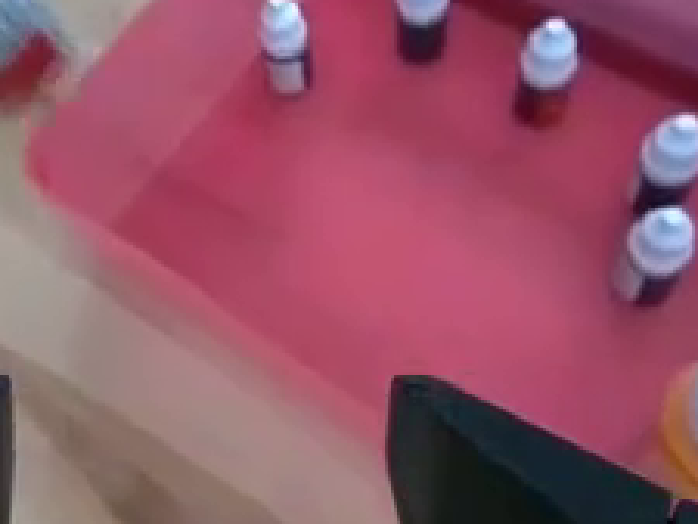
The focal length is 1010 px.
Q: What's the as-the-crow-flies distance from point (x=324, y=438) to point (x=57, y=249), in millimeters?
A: 130 millimetres
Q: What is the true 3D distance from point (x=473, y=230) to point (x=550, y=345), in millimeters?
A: 50 millimetres
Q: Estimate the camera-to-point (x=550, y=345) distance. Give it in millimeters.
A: 365 millimetres
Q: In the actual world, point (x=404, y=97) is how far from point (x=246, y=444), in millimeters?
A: 152 millimetres
